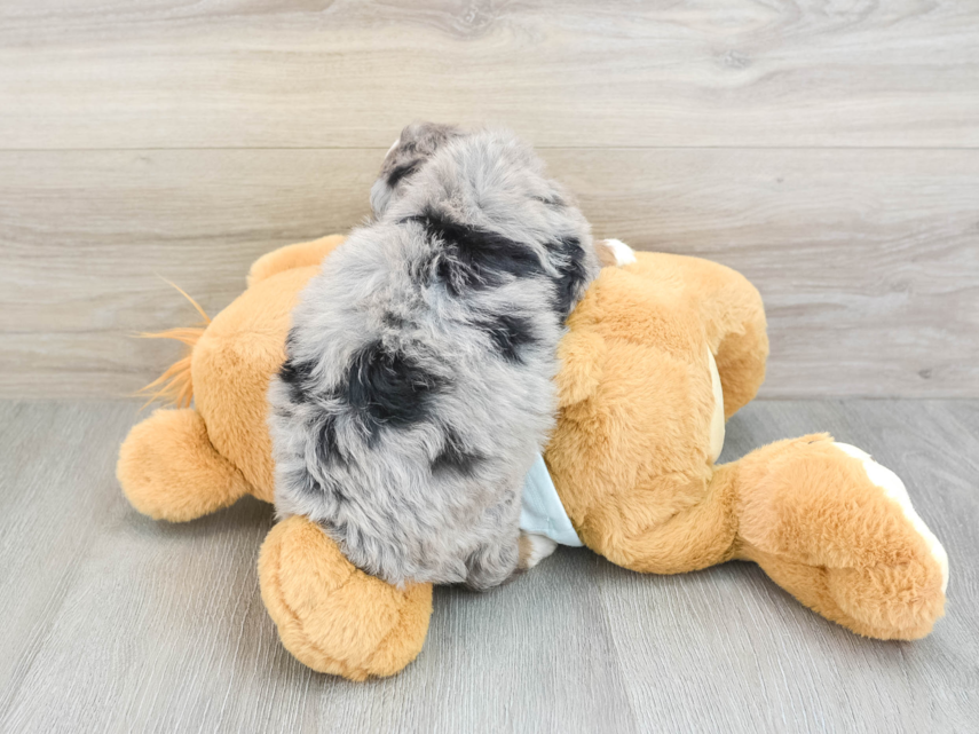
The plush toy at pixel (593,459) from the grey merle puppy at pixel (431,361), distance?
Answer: I get 129 mm.
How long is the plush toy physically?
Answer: Best guess, 469 mm.
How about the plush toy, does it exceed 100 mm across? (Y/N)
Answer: Y
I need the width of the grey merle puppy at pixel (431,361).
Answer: 147 mm
